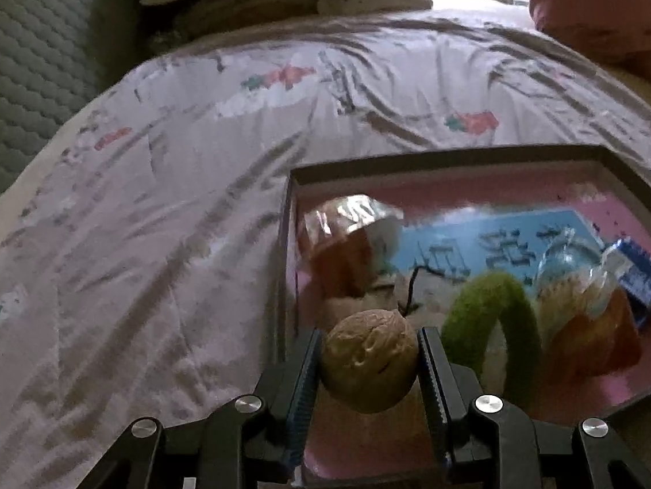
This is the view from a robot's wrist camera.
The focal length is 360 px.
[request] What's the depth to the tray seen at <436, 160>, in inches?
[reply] Around 11.2in.
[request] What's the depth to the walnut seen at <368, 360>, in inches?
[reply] Around 3.9in.
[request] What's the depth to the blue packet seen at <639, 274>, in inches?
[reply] Around 6.9in.
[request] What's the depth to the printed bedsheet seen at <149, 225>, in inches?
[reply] Around 10.4in.
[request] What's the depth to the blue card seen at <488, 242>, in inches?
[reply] Around 9.4in.
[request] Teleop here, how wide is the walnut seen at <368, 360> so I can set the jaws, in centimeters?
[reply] roughly 2.9cm
